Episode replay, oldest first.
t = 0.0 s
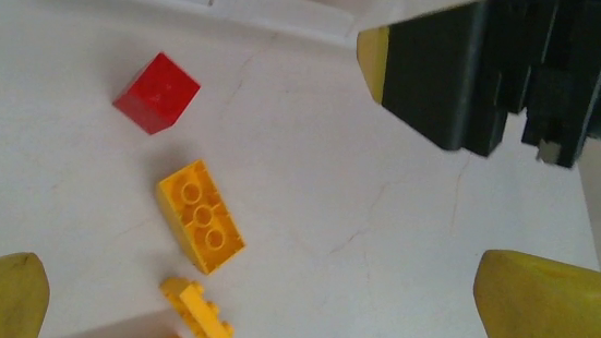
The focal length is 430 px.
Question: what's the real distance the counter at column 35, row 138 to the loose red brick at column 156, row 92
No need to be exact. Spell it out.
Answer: seven centimetres

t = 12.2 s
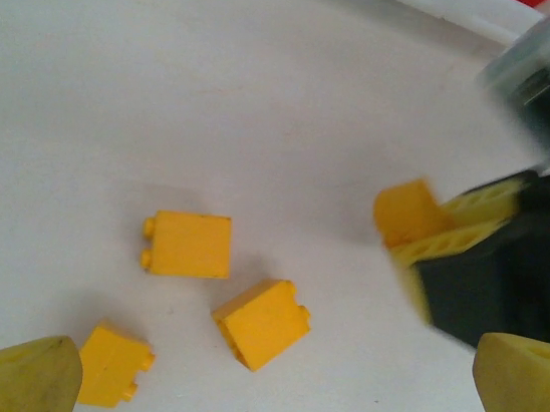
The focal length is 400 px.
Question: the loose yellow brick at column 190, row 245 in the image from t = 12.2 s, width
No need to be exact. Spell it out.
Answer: four centimetres

